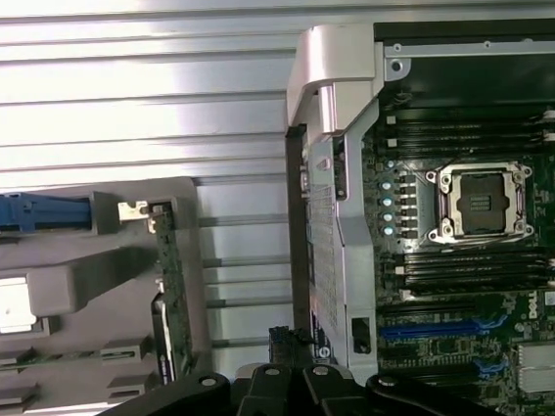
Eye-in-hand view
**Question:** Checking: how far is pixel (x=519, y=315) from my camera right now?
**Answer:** Around 36.4 centimeters.

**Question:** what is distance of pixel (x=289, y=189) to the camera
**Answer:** About 35.7 centimeters.

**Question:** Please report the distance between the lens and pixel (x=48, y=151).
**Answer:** About 36.6 centimeters from the camera.

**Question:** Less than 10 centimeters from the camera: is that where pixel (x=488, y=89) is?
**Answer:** no

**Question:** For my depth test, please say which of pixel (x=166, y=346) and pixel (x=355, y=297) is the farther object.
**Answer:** Pixel (x=166, y=346) is deeper.

